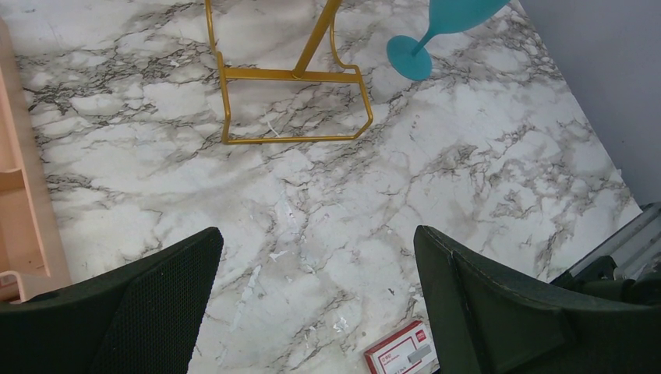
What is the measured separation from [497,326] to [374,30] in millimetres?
469

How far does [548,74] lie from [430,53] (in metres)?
0.26

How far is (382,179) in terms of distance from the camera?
0.40m

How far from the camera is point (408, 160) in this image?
42.1cm

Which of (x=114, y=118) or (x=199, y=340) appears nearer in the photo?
(x=199, y=340)

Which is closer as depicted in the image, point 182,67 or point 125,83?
point 125,83

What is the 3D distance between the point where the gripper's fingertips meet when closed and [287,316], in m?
0.19

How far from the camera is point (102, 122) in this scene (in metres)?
0.30

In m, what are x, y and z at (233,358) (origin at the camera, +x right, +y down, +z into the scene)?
(-0.085, 0.143, 0.286)

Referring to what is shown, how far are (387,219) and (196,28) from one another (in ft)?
0.98

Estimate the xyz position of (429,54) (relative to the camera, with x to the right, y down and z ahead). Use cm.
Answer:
(14.3, -20.3, 49.8)

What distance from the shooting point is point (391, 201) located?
1.292ft

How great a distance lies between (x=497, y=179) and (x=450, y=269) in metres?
0.41

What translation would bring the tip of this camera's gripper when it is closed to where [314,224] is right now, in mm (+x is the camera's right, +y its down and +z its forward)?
(-12, 15, 201)

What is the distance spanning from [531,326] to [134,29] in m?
0.41

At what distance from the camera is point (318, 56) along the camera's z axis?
1.373 ft

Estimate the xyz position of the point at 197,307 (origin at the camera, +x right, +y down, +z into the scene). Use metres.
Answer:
(-0.049, 0.042, 0.122)

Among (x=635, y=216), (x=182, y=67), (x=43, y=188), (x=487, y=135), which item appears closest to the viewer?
(x=43, y=188)

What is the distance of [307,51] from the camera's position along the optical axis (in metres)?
0.31

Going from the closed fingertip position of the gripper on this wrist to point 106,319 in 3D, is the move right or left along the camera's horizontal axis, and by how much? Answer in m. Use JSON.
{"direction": "left", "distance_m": 0.042}

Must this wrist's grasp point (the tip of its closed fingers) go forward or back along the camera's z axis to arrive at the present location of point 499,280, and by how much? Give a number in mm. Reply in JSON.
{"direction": "back", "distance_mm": 65}

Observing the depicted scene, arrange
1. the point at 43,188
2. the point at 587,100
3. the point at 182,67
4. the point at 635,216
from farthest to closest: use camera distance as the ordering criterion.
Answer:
the point at 587,100 > the point at 635,216 > the point at 182,67 > the point at 43,188

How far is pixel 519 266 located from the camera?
1.431ft

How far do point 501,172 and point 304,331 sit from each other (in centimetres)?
34.9

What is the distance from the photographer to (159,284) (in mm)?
95

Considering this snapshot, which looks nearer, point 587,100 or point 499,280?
point 499,280

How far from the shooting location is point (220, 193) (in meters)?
0.32
